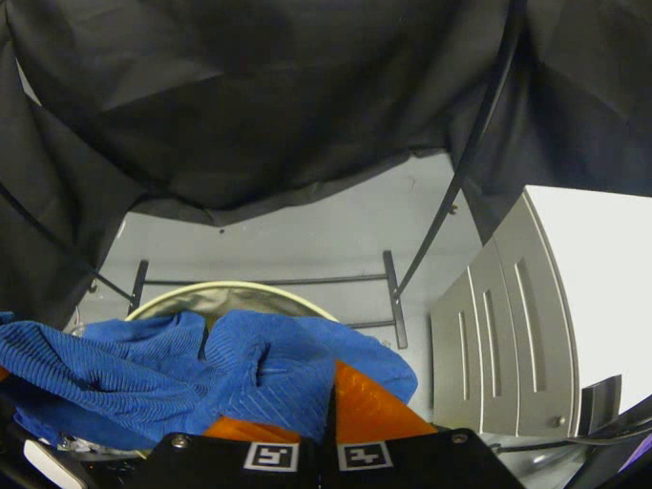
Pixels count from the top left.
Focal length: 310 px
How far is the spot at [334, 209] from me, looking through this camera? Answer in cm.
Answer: 106.7cm.
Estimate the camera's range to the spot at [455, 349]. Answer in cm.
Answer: 59.9cm.
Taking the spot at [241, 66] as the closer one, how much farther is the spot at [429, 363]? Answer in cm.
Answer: 12.8cm.
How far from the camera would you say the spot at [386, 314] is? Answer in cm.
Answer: 86.3cm.
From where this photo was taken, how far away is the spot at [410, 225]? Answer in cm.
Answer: 103.7cm.
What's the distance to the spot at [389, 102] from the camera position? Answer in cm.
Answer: 86.6cm.
